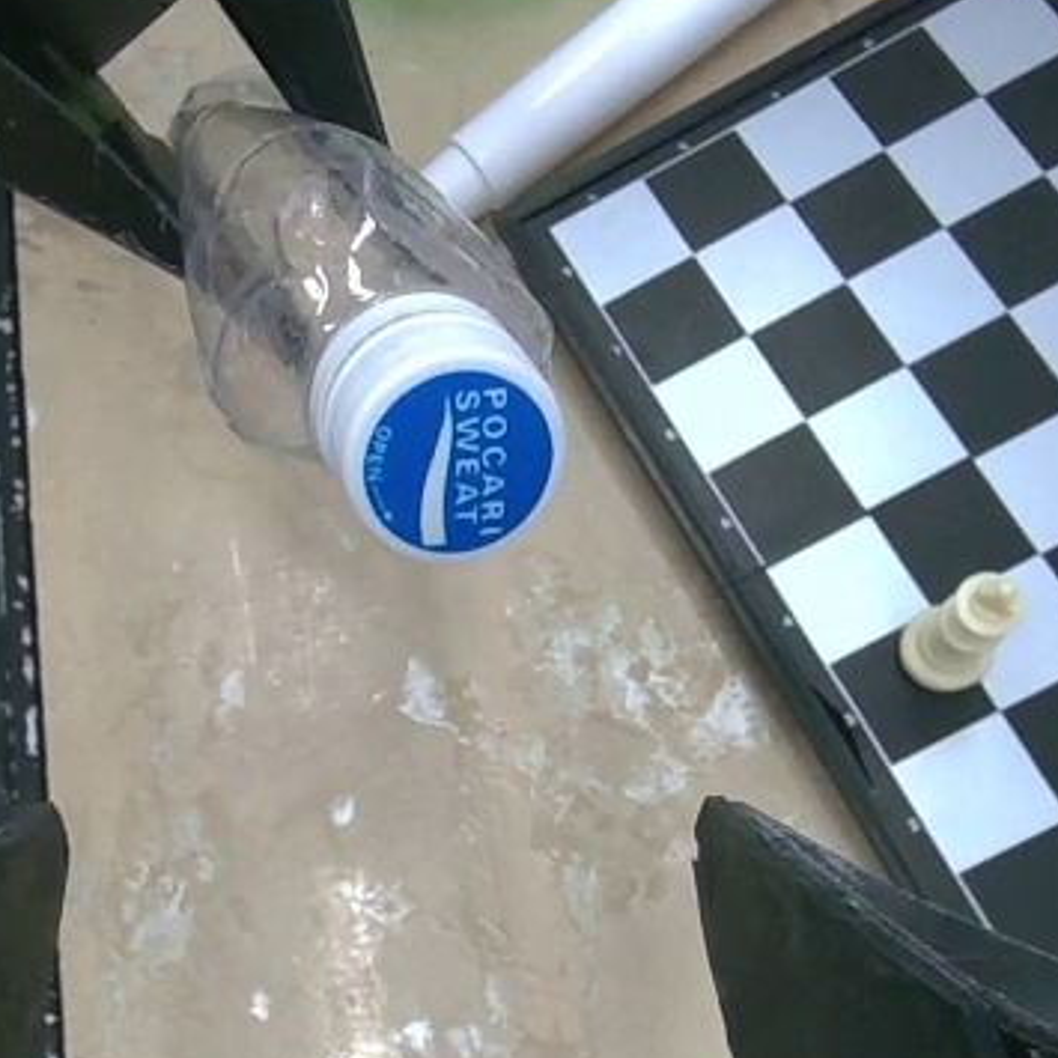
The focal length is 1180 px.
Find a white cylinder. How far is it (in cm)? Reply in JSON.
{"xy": [692, 1], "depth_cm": 40.3}
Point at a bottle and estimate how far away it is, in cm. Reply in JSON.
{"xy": [374, 344], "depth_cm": 15.0}
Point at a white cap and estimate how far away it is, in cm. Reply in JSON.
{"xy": [433, 409], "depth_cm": 14.3}
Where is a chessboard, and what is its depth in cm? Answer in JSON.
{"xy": [943, 305], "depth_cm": 37.1}
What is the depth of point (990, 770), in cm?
34.0
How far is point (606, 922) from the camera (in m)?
0.37
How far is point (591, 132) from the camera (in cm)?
41.7
